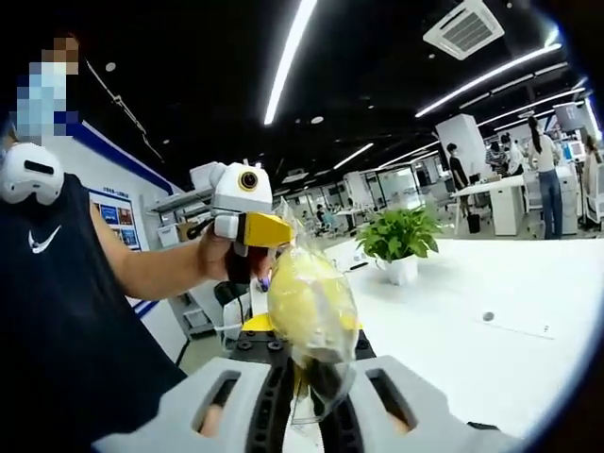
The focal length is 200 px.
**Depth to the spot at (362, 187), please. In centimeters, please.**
555.2 centimeters

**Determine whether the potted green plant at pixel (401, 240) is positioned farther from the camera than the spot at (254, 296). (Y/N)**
N

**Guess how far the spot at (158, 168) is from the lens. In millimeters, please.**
2607 millimeters

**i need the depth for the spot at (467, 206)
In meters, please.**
2.930 meters

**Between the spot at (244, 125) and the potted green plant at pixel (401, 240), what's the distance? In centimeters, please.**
294.3 centimeters

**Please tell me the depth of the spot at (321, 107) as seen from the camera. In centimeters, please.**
281.7 centimeters

